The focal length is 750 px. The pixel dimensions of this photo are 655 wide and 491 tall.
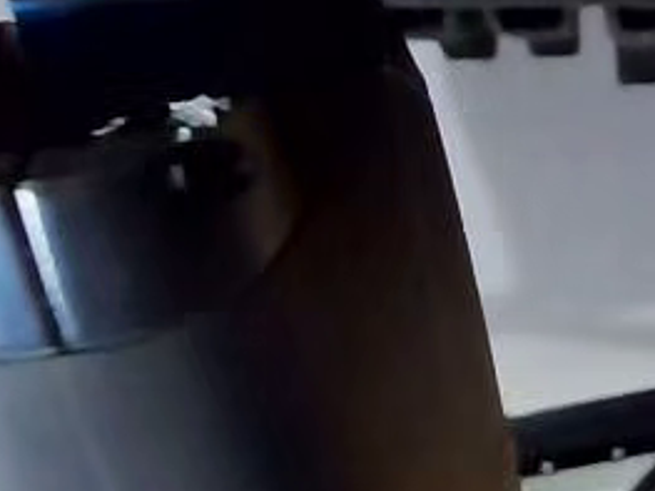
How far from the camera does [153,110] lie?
6.5 cm

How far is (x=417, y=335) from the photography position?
0.070 meters

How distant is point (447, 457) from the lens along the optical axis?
0.075 m

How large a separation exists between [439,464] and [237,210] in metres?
0.034

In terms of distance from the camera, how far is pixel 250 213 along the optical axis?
0.185 feet

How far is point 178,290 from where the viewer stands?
0.056m

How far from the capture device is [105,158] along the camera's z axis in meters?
0.054

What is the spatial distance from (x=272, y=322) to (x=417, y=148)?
0.070 feet

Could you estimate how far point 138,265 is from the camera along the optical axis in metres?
0.055

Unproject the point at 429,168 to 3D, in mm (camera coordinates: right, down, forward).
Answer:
(9, -7, 71)

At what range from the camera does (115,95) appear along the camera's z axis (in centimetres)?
6.7

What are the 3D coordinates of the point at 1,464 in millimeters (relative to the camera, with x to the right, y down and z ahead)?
(-22, 15, 64)

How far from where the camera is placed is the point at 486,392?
0.272ft

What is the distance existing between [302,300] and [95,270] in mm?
14

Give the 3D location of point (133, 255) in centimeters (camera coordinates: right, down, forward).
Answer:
(-1.2, 0.0, 5.5)

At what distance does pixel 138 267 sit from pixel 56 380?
0.033 feet
